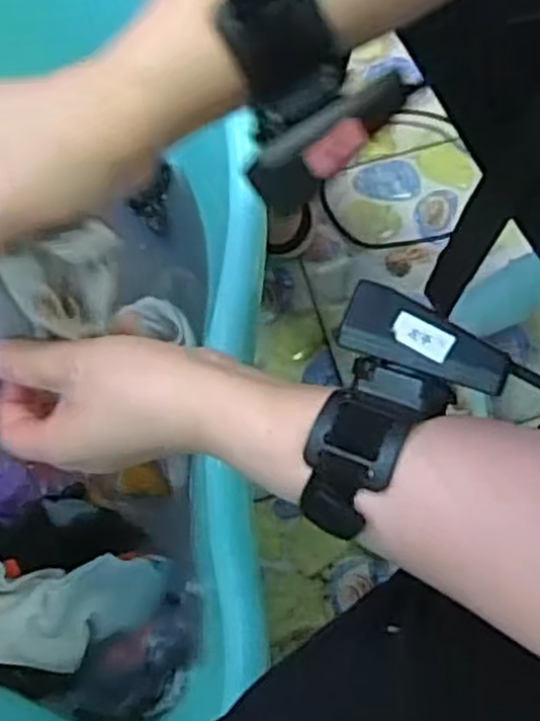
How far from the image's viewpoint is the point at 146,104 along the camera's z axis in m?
0.292

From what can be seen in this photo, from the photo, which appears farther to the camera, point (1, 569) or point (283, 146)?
point (1, 569)

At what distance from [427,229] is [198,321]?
0.260m

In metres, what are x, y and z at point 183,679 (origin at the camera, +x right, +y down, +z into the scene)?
(-0.068, 0.250, 0.603)

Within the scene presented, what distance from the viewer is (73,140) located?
288 millimetres

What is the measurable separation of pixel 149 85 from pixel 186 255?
0.414 metres

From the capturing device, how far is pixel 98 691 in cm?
59.1

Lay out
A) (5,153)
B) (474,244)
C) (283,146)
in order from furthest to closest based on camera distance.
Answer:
(474,244) > (283,146) > (5,153)

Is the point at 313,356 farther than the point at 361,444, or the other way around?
the point at 313,356

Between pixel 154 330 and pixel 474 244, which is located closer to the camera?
pixel 474 244

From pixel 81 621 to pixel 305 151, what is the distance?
409mm

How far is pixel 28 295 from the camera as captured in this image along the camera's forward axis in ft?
1.055

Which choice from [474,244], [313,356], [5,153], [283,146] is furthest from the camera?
[313,356]

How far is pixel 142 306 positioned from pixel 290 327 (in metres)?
0.167

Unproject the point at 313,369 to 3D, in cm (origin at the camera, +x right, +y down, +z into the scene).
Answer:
(4.1, 0.9, 76.1)

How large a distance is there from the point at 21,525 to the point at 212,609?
0.163 meters

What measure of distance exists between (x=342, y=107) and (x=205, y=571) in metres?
0.414

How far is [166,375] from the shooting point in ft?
1.086

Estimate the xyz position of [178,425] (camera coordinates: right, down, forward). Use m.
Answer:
(-0.038, 0.028, 0.330)

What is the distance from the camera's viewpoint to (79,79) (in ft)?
0.959

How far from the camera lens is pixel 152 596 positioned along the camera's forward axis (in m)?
0.603

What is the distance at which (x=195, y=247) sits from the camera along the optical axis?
0.706 metres

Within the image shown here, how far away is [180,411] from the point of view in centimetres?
32.9
